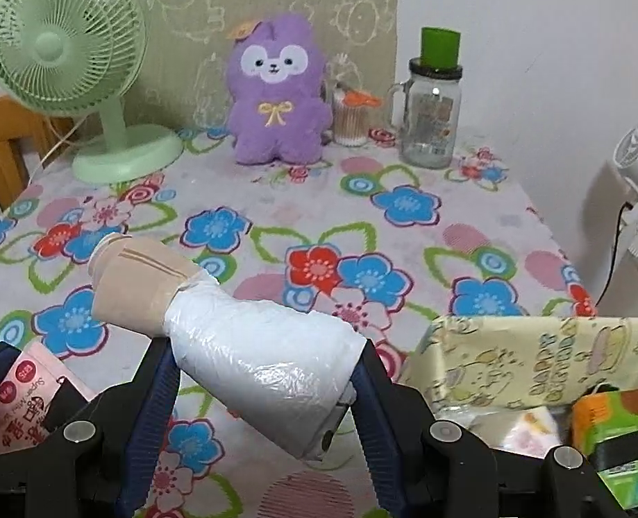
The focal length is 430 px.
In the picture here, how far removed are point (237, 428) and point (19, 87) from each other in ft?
1.51

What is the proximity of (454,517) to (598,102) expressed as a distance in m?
0.82

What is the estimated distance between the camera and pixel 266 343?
106mm

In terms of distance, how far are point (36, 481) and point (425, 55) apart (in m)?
0.55

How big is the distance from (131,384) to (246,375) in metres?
0.03

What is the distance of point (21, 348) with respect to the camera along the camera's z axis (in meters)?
0.30

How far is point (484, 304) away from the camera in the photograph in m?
0.37

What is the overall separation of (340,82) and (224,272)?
0.39 m

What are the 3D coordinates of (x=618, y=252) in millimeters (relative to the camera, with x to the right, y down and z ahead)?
(554, -6, 646)

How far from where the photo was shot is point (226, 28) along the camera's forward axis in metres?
0.57

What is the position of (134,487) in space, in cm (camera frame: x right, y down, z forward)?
(-3.4, 4.5, 6.9)

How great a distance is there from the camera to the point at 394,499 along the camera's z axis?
0.236 ft

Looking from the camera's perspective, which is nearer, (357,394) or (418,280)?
(357,394)

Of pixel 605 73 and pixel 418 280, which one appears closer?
pixel 418 280

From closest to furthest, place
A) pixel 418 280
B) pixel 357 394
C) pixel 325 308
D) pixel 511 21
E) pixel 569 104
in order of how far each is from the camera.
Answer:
pixel 357 394, pixel 325 308, pixel 418 280, pixel 511 21, pixel 569 104

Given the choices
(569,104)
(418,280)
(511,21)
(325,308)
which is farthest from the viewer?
(569,104)

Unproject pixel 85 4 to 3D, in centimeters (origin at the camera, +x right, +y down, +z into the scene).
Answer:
(-23.9, -27.2, 34.5)

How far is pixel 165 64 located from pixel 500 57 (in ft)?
1.78

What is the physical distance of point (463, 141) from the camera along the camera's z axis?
645 mm

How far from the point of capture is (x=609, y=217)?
0.78m

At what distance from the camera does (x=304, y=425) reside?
98mm

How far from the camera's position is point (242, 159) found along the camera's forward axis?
556mm

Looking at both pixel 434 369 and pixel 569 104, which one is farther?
pixel 569 104
